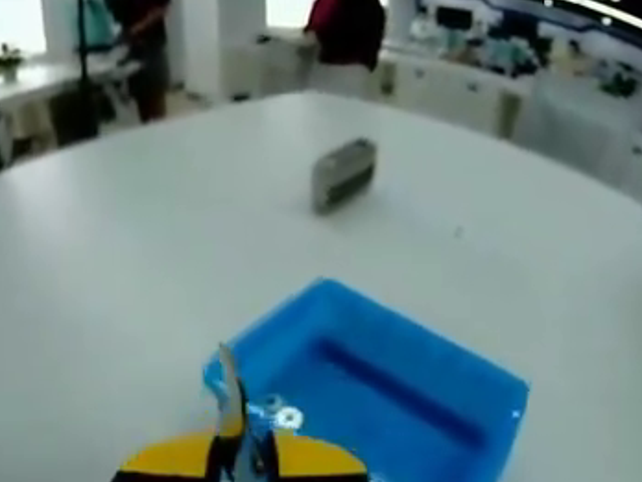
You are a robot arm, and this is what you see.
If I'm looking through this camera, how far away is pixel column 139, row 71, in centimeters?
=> Approx. 206.0 centimeters.
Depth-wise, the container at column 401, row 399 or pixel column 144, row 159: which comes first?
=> The container at column 401, row 399.
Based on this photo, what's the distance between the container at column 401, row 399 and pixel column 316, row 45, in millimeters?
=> Approx. 1822 millimeters.
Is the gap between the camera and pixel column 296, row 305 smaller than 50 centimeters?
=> Yes.
